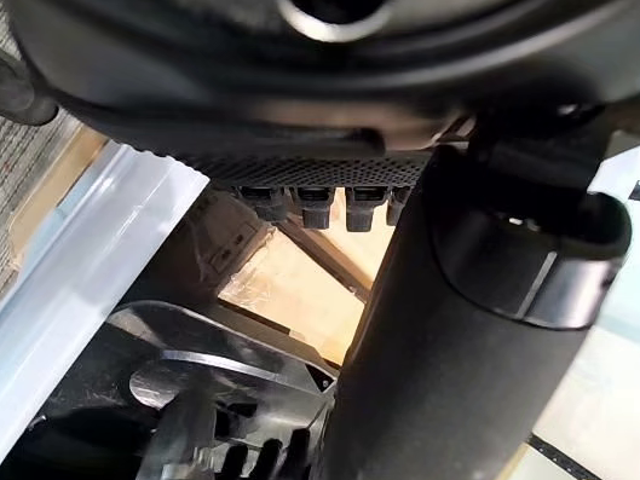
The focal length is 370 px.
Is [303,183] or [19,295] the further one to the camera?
[19,295]

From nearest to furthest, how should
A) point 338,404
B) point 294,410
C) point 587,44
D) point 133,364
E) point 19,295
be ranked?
point 587,44 < point 338,404 < point 19,295 < point 133,364 < point 294,410

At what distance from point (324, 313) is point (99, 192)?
0.201 m

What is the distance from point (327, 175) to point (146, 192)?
0.085 metres

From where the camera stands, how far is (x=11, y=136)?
56.0 cm

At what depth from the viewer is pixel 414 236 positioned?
65 mm

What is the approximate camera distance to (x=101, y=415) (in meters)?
0.243

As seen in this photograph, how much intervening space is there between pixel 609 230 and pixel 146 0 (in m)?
0.072

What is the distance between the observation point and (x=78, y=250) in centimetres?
14.1

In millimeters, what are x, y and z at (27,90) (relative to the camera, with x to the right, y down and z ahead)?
(-413, -212, 547)

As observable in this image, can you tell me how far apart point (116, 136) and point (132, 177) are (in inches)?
3.47

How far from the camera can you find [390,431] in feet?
0.237

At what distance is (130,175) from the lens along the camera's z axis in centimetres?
14.4

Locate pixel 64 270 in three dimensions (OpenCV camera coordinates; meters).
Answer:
(-0.093, 0.011, 0.140)

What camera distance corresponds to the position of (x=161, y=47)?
0.165 ft

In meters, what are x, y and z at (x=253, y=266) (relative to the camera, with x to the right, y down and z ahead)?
(-0.045, 0.018, 0.250)

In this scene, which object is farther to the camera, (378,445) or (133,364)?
(133,364)

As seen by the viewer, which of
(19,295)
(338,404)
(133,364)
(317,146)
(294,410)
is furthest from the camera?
(294,410)

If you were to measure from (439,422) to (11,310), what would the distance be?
15.3 centimetres

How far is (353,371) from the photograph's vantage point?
3.15 inches

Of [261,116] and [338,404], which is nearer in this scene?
[261,116]

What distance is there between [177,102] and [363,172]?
44mm

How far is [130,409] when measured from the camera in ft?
0.828
